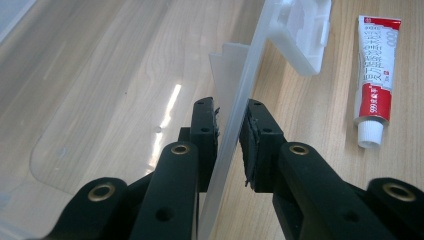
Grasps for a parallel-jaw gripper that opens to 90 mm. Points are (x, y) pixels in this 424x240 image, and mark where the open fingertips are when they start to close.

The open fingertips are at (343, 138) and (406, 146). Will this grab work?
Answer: No

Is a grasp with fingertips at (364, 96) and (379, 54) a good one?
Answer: No

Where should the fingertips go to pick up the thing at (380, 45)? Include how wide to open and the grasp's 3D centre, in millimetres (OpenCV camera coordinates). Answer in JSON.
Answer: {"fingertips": [[342, 68], [402, 82]], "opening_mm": 47, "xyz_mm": [134, -38, 182]}

